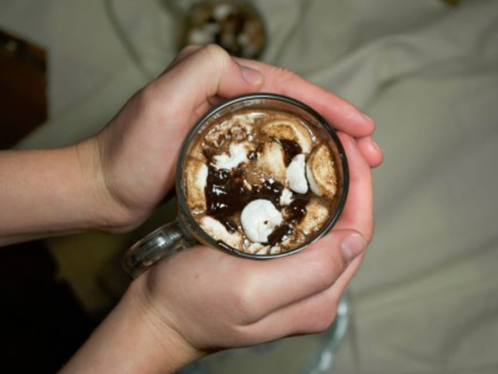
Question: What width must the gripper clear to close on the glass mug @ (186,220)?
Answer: 3.0 in

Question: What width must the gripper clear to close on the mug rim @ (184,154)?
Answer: 3.3 in

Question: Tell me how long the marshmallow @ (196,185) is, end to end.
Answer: 1.1 in

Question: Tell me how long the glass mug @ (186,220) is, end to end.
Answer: 4.9 in

